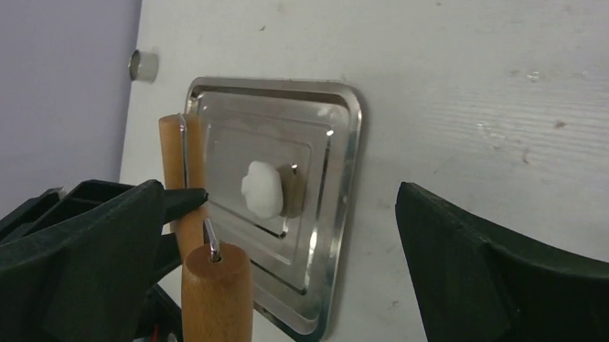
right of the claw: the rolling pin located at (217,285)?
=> No
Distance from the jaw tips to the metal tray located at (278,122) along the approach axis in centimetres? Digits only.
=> 22.8
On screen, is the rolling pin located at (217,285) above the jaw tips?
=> No
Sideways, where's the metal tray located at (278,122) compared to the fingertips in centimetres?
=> left 0.7
